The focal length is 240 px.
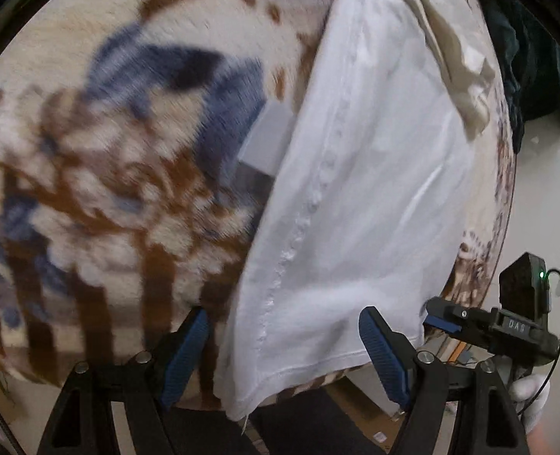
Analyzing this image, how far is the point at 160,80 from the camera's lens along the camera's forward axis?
0.225 ft

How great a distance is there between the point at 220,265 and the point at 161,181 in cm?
4.5

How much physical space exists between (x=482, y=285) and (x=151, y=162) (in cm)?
53.5

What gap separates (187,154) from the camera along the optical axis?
84mm

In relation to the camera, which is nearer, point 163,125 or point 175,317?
point 163,125

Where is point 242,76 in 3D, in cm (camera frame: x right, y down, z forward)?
(-1.6, -6.4, 8.4)

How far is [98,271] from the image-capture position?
0.240ft

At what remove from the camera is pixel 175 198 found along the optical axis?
0.085m

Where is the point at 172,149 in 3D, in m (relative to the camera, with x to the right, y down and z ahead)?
(-0.041, -0.030, 0.080)

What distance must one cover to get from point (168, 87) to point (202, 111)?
0.018 metres

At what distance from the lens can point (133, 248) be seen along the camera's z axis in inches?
3.16

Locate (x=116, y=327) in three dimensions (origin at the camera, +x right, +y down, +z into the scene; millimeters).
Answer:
(-76, 44, 81)

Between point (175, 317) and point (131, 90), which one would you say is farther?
point (175, 317)

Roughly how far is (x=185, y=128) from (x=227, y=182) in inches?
1.13

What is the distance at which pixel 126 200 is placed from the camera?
0.075 metres

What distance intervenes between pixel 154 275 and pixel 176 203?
3.2 cm

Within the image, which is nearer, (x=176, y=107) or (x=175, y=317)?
(x=176, y=107)

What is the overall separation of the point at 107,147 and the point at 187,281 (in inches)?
2.59

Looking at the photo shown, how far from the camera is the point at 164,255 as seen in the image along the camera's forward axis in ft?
0.288

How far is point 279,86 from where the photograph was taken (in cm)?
9.4

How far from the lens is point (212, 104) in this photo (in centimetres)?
8.3
